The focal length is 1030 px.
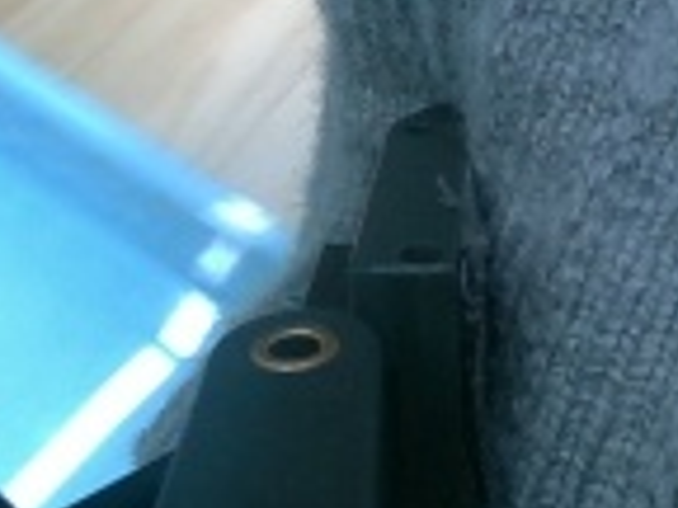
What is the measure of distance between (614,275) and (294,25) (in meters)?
0.230

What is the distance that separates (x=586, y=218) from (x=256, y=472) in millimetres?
33

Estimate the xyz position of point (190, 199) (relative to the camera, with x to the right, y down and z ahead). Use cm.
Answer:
(-2.6, -1.0, 19.5)

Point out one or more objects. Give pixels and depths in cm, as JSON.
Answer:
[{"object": "fuzzy knitted wool sock", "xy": [642, 91], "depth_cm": 7.8}]

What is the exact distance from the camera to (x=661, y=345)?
0.079 m

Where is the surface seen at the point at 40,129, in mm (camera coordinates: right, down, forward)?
(-60, -26, 225)

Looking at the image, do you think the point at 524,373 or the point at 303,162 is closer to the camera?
the point at 524,373

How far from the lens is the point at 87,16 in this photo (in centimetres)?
30.6

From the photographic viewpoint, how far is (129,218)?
254 millimetres

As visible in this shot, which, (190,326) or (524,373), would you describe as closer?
(524,373)

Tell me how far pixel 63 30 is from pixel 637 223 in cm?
25.6

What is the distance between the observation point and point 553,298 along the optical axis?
0.266 ft

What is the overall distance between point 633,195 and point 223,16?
237mm

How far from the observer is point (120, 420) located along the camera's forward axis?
0.267 meters

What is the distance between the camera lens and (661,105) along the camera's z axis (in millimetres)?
78

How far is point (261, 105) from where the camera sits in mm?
289

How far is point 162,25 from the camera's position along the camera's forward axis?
30.2 centimetres
